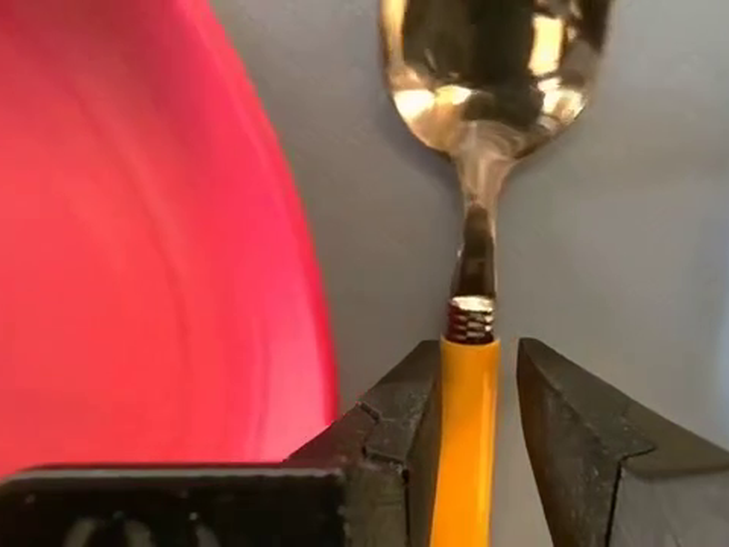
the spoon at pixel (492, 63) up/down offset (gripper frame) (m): 0.060 up
